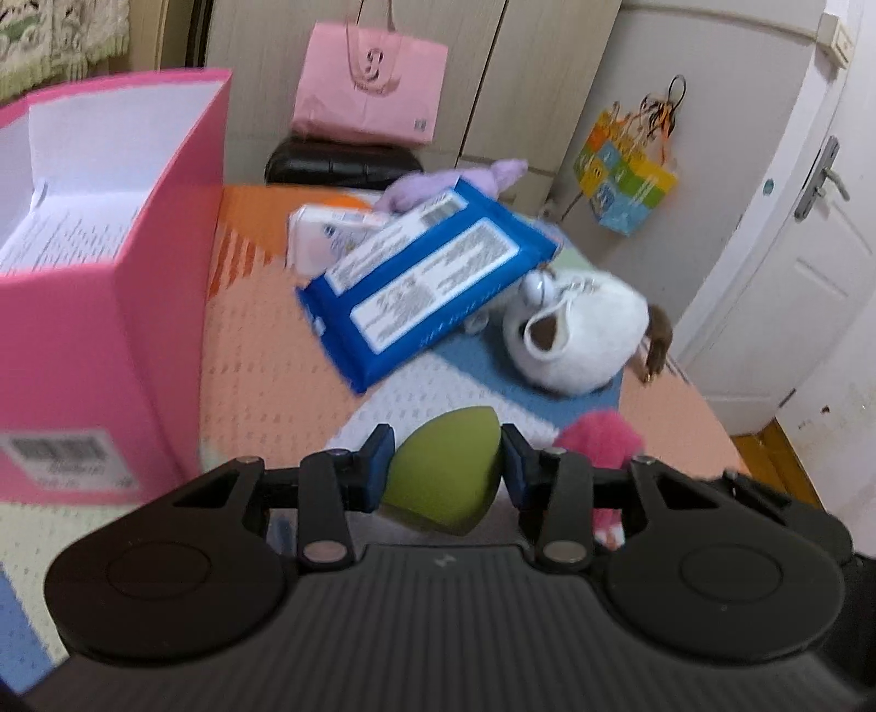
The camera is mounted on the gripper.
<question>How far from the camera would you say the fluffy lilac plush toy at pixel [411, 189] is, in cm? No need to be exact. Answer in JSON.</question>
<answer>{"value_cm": 26}</answer>
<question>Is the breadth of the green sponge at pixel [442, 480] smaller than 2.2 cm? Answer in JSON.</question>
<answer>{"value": false}</answer>
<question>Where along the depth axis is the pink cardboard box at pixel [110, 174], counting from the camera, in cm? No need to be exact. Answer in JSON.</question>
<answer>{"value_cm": 24}</answer>
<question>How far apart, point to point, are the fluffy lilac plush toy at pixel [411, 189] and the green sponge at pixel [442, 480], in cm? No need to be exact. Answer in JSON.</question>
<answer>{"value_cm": 19}</answer>
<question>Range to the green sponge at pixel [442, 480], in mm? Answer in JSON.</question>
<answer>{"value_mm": 128}</answer>
